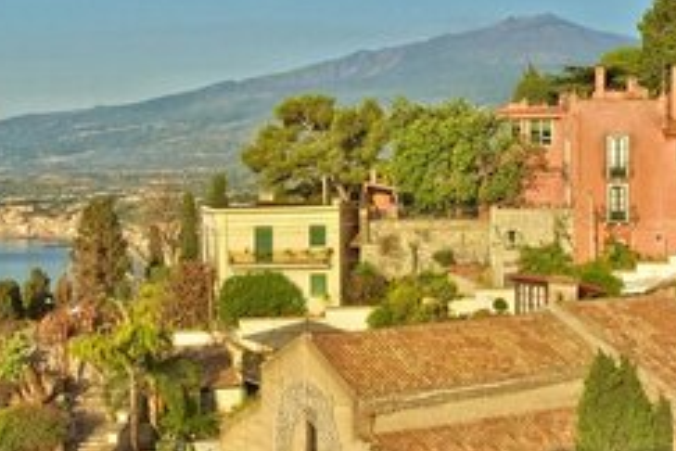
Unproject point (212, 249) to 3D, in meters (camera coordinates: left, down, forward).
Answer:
(4.26, 0.80, 44.40)

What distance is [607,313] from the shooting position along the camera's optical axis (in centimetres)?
2758

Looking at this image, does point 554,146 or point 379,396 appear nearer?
point 379,396

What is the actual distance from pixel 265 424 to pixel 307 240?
17.4 metres

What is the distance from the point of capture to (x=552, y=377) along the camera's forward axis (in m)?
25.3

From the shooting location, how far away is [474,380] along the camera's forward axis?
2450 centimetres

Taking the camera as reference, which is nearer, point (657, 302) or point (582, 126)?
point (657, 302)

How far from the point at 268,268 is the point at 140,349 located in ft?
31.8

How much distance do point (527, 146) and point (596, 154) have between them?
11.0 ft

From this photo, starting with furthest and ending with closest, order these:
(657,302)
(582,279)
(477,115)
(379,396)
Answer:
(477,115) > (582,279) > (657,302) > (379,396)

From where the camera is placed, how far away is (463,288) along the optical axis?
40.8 meters

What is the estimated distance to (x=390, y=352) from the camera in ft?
81.3

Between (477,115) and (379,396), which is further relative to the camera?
(477,115)

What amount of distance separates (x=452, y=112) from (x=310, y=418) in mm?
24044

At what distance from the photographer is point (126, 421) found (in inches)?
1379

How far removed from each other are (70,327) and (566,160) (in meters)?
17.6

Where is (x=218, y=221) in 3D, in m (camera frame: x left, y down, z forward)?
(3.90, -0.14, 42.49)

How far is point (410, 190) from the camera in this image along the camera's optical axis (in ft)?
149

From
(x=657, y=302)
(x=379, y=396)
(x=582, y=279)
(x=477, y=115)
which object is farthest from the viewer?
(x=477, y=115)

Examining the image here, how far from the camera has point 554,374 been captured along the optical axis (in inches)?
1000

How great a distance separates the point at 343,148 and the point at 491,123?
21.4 ft

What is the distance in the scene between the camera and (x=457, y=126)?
44786mm

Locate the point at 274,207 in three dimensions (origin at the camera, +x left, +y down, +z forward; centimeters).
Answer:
(212, -60, 4314)
